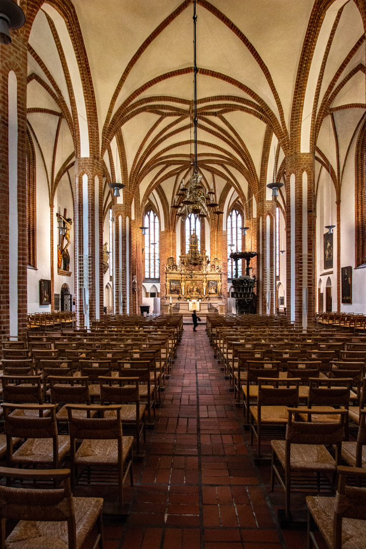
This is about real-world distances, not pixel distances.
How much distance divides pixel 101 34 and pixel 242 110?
7858mm

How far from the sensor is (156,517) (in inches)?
106

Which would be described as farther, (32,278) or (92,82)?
(32,278)

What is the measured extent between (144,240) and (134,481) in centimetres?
3149

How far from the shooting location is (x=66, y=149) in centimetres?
2102

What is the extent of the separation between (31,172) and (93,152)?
7.16 metres

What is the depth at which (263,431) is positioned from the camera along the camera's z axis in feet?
14.3

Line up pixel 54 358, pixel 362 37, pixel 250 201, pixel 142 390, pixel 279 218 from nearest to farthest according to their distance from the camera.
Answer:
pixel 142 390 → pixel 54 358 → pixel 362 37 → pixel 250 201 → pixel 279 218

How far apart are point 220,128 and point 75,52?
402 inches

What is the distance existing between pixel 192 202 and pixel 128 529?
14.3m

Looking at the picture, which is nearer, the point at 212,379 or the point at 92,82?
the point at 212,379

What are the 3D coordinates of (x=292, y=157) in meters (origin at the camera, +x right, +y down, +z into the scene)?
(4.31, -4.61, 13.78)

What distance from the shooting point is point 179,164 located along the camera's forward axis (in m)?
27.9

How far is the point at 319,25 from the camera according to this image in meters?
11.4

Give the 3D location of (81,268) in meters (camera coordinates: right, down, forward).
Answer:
(-3.99, -0.25, 13.77)

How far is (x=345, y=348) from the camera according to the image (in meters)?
6.96

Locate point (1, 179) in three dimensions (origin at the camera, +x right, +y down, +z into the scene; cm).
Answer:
(-373, -196, 720)

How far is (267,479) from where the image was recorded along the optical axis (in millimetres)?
3271

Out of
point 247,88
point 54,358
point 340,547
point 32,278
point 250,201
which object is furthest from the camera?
point 250,201

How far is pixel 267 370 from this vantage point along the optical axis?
4.16 metres

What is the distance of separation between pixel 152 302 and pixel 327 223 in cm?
1794

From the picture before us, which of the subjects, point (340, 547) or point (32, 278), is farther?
point (32, 278)

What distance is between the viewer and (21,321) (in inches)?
304
